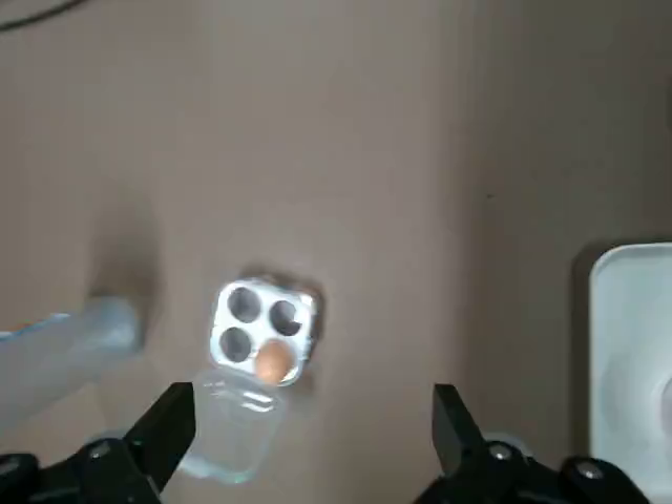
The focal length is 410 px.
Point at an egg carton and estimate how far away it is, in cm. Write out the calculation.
Pixel: (257, 310)
Endpoints: (215, 314), (312, 344)
Size in pixels = sqrt((312 - 215)**2 + (344 - 314)**2) = 102 px
Physical size ~ 11.3 cm
Distance from the camera = focal length * physical size / size in pixels = 410 * 11.3 / 102 = 45.4 cm
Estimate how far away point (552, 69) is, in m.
0.381
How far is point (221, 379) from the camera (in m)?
0.476
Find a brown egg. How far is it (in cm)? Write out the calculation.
Pixel: (274, 361)
Endpoints: (260, 378), (287, 343)
Size in pixels = sqrt((287 - 260)**2 + (378 - 343)**2) = 44 px
Physical size ~ 4.4 cm
Distance from the camera = focal length * physical size / size in pixels = 410 * 4.4 / 44 = 41.0 cm
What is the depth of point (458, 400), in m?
0.124
